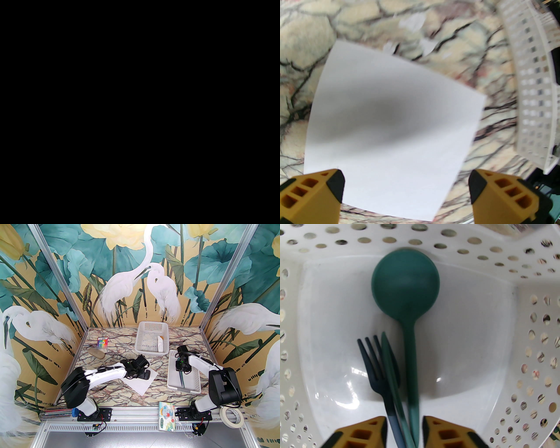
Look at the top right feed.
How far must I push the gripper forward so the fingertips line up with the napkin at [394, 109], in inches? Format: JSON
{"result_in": 3.0}
